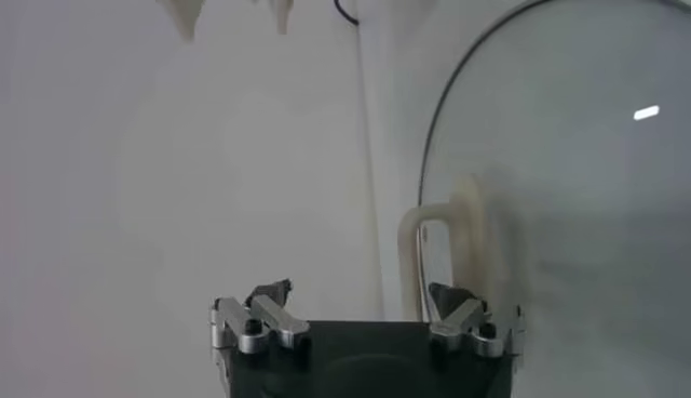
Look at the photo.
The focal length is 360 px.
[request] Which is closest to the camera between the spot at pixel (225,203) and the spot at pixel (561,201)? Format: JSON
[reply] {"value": "spot at pixel (561,201)"}
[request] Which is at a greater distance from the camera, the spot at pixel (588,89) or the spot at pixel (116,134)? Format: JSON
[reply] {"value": "spot at pixel (116,134)"}
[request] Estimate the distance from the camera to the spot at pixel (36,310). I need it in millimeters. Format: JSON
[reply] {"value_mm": 475}
